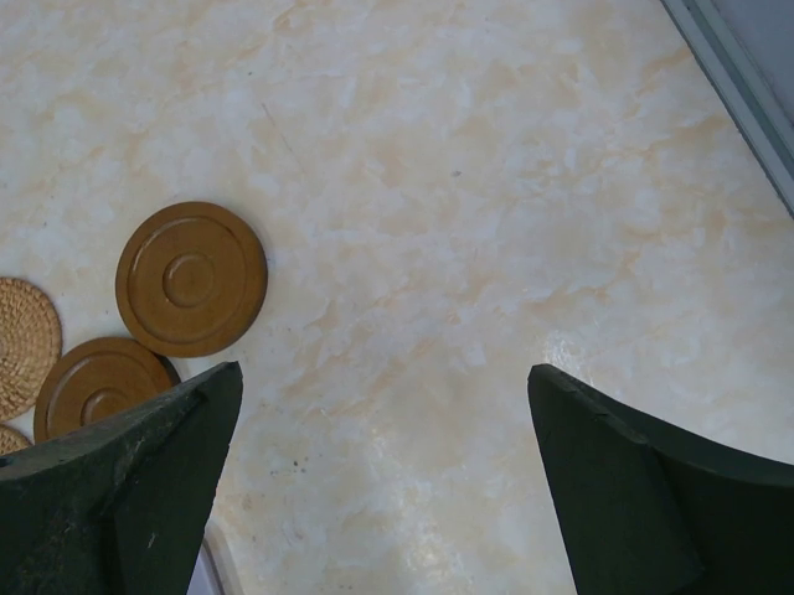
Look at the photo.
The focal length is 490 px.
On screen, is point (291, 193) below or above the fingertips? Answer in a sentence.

Point (291, 193) appears above the fingertips in the image.

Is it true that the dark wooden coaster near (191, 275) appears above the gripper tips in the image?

Yes.

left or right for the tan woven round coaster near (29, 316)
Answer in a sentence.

In the photo, the tan woven round coaster near (29, 316) is found to the left of the gripper.

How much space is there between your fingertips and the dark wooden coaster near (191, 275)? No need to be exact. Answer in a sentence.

The dark wooden coaster near (191, 275) is located 23 centimeters from the end effector's fingertips.

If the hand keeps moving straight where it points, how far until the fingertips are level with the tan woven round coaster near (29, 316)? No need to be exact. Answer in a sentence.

For the fingertips to be even with the tan woven round coaster near (29, 316), the arm must advance 14 centimeters.

